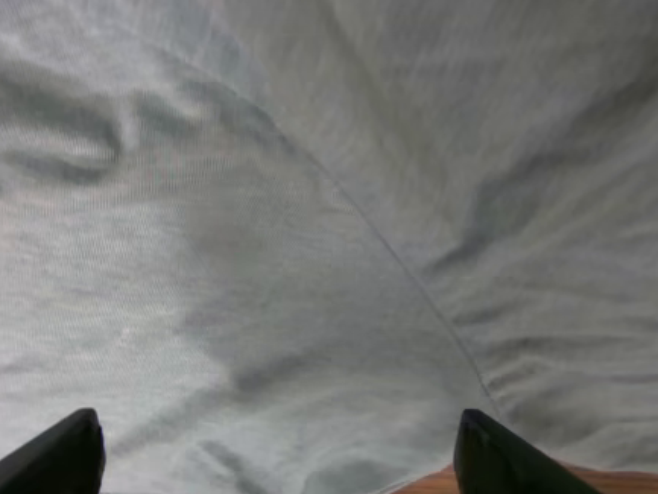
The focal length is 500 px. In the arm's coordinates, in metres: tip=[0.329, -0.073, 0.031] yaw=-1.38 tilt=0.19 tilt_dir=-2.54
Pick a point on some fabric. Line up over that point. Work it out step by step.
Fabric: at (280, 219)
Where the gripper would land: (268, 291)
Error right in the image ≈ 0.003 m
Error up in the image ≈ 0.022 m
Image right, in the arm's axes = (cos(yaw), sin(yaw)) = (cos(-1.38), sin(-1.38)) = (0.190, -0.982)
Image up, in the arm's axes = (-sin(yaw), cos(yaw)) = (0.982, 0.190)
Move = error right × image right + error up × image up = 0.003 × (0.190, -0.982) + 0.022 × (0.982, 0.190) = (0.022, 0.001) m
Target = tip + move = (0.329, -0.073) + (0.022, 0.001) = (0.351, -0.072) m
Length of the move = √(0.022² + 0.001²) = 0.022 m
Lined up already (within 0.02 m)? 0.022 ≥ 0.02, so no
